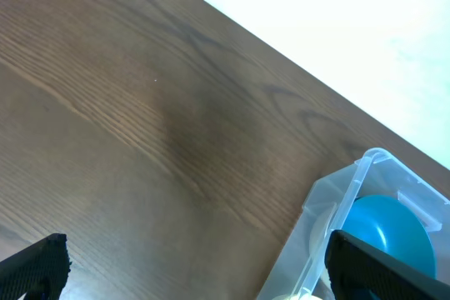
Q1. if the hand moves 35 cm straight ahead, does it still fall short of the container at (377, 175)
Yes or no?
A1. No

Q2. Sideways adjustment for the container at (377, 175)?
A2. 28.2 cm to the right

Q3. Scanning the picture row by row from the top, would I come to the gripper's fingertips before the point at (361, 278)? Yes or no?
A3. Yes

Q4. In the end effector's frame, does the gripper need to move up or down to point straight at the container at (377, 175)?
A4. Down

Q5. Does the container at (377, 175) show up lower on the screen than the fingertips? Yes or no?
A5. No

